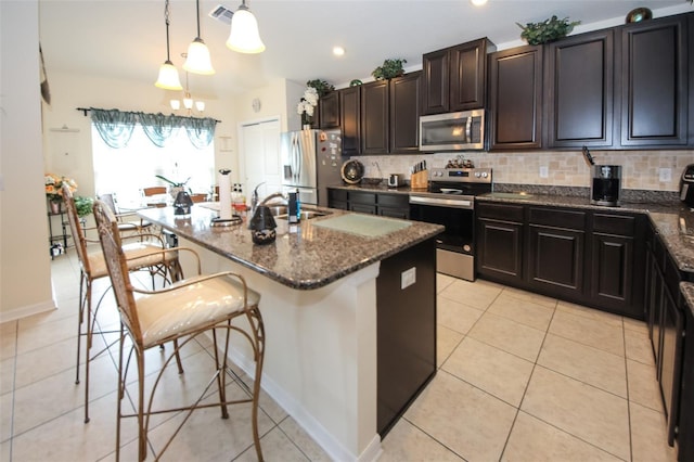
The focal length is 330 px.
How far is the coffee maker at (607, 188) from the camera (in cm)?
271.1
